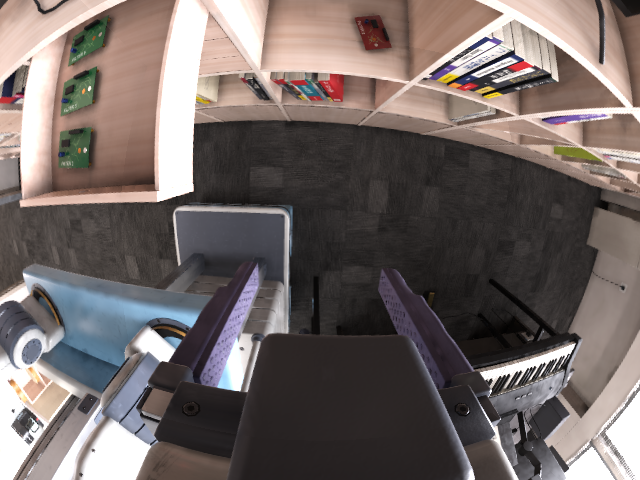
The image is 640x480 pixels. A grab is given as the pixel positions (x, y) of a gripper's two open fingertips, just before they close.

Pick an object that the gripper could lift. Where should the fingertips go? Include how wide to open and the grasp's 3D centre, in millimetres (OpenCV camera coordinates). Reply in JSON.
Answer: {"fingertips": [[78, 118], [83, 68]], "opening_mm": 84, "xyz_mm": [-364, -224, 217]}

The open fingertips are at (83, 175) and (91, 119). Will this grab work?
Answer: No

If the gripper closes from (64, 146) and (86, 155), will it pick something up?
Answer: No

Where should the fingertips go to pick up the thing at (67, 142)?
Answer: [[76, 172], [77, 126]]

